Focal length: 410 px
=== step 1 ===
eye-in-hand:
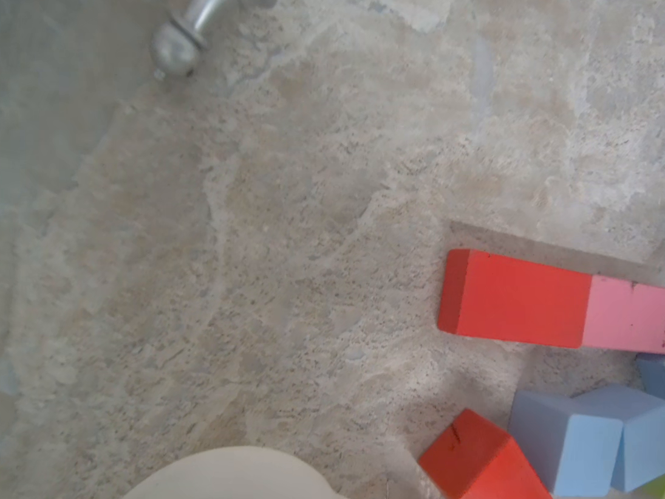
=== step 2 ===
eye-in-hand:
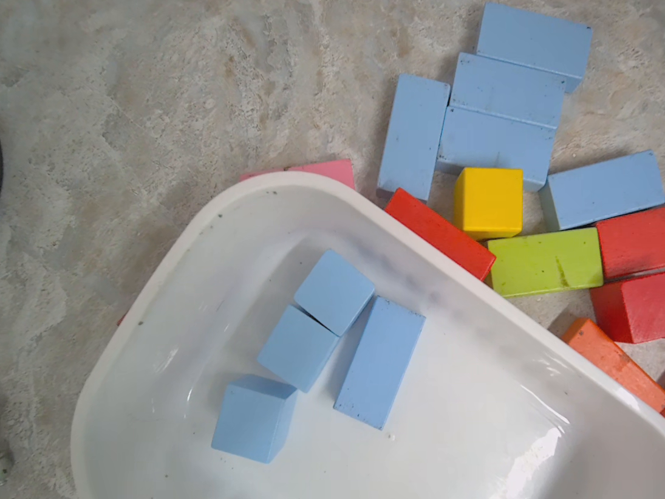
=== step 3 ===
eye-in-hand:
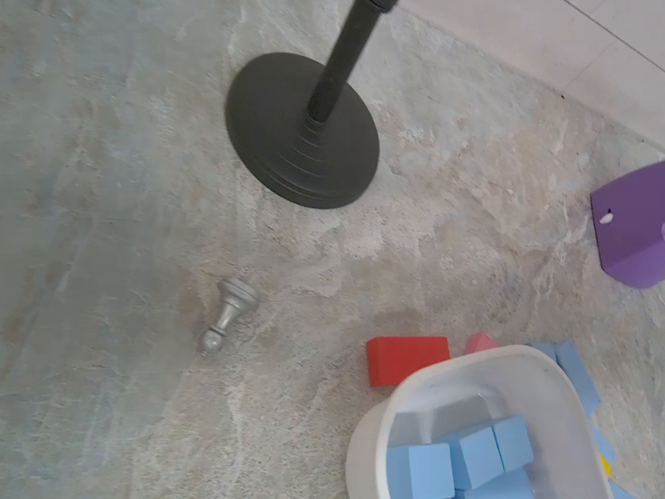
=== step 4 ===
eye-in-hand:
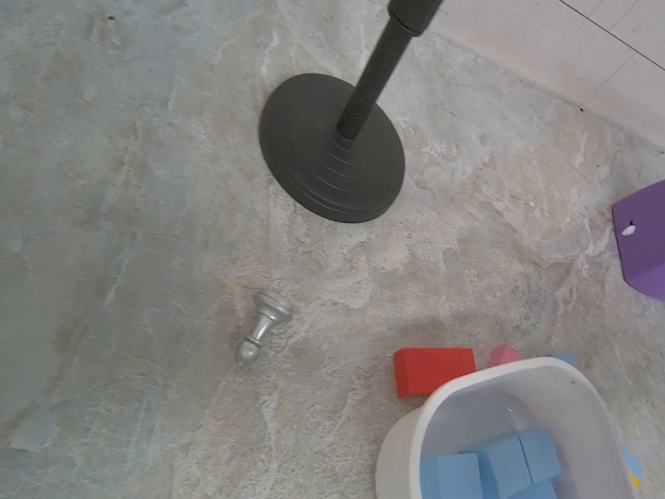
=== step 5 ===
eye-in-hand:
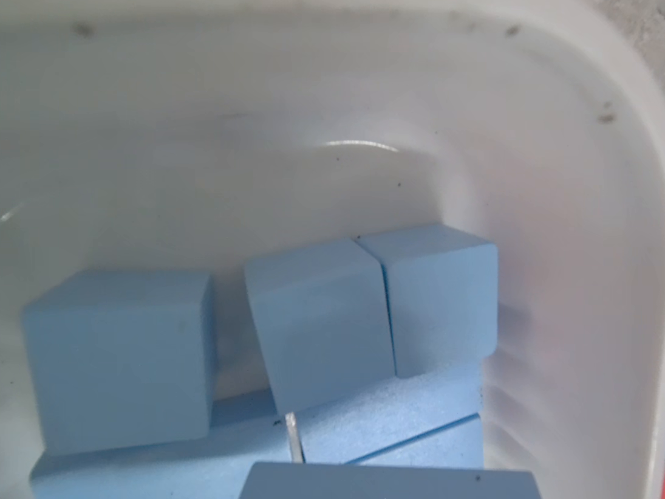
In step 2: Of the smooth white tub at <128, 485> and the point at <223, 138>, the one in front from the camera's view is the smooth white tub at <128, 485>.
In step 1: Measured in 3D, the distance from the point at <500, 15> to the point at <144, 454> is 7.1 inches.
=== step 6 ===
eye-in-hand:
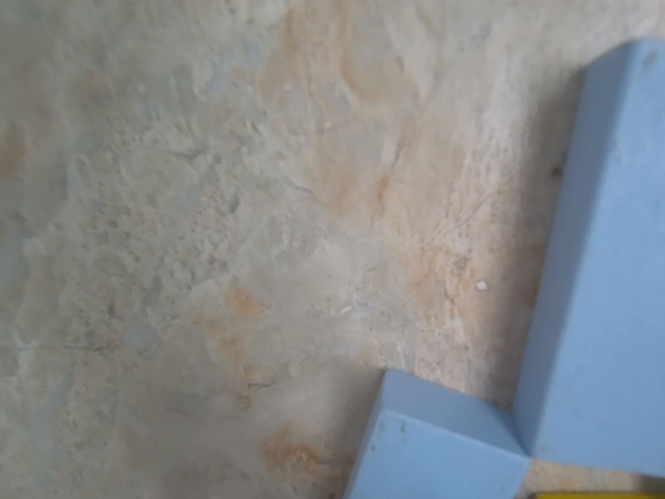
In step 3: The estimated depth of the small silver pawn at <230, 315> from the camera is 9.0 inches.
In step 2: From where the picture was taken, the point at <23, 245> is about 9.8 inches away.
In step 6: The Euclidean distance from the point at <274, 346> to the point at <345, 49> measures 2.0 inches.
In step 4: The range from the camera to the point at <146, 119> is 10.8 inches.
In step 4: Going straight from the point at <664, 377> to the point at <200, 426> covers 17.5 inches.
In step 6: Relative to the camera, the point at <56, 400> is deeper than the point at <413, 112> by 1.0 inches.
